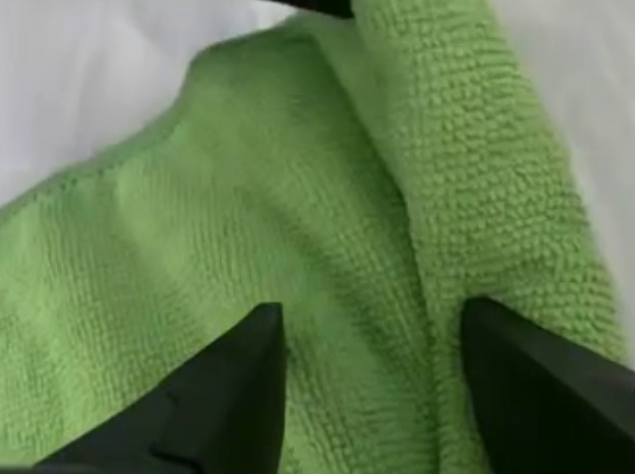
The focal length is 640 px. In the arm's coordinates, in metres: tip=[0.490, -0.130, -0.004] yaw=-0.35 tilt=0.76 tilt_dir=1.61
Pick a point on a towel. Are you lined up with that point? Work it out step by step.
Towel: at (436, 326)
Going straight down, the gripper lands at: (389, 351)
Gap right in the picture ≈ 0.010 m
Gap up in the picture ≈ 0.002 m
Picture right, in the arm's axes = (cos(yaw), sin(yaw)) = (cos(-0.35), sin(-0.35)) = (0.939, -0.343)
Picture up, in the arm's axes = (-sin(yaw), cos(yaw)) = (0.343, 0.939)
Move = gap right × picture right + gap up × picture up = 0.010 × (0.939, -0.343) + 0.002 × (0.343, 0.939) = (0.010, -0.002) m
New position = tip + move = (0.490, -0.130) + (0.010, -0.002) = (0.500, -0.132) m
Distance to move = √(0.010² + (-0.002)²) = 0.010 m
Lined up (within 0.02 m)? 0.010 < 0.02, so yes
